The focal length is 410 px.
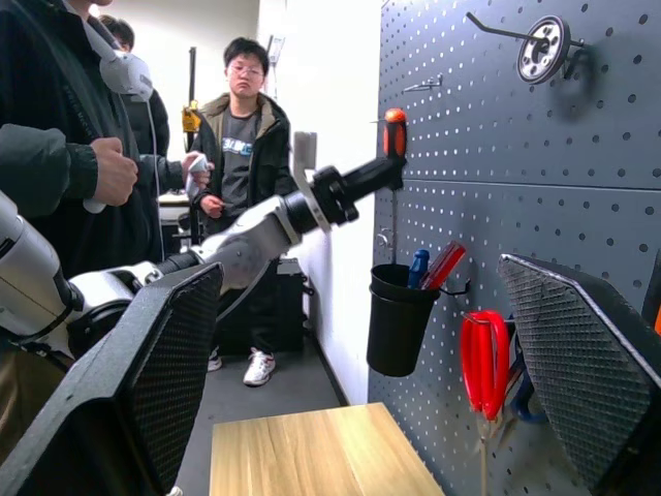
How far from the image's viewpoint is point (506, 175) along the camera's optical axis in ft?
1.269

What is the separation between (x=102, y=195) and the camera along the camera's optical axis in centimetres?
65.3

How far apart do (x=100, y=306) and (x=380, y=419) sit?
49.5 cm

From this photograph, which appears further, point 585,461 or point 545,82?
point 545,82

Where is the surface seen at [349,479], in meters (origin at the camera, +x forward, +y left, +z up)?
(0.535, -0.034, -0.309)

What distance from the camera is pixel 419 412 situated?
0.613m

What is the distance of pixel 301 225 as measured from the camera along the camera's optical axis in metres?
0.451

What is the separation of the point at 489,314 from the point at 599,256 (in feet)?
0.291

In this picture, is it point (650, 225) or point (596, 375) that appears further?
point (650, 225)

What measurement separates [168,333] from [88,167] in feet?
2.181

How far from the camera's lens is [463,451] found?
49.6 centimetres

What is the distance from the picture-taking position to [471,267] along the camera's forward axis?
453mm

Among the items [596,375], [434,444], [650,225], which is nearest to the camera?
[596,375]

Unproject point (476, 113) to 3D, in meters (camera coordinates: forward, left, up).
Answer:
(0.429, -0.162, 0.143)

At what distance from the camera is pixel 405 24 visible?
1.973 feet

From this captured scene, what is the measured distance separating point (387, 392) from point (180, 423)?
712 millimetres

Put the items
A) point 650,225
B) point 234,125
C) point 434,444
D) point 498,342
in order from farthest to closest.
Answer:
point 234,125 → point 434,444 → point 498,342 → point 650,225

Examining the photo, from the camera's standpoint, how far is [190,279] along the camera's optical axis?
86 mm

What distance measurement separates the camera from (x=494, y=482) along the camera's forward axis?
0.430 meters

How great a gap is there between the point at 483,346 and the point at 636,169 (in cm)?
16.3

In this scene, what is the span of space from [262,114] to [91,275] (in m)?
1.103

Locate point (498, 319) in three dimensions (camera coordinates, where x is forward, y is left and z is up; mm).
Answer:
(317, -136, -56)
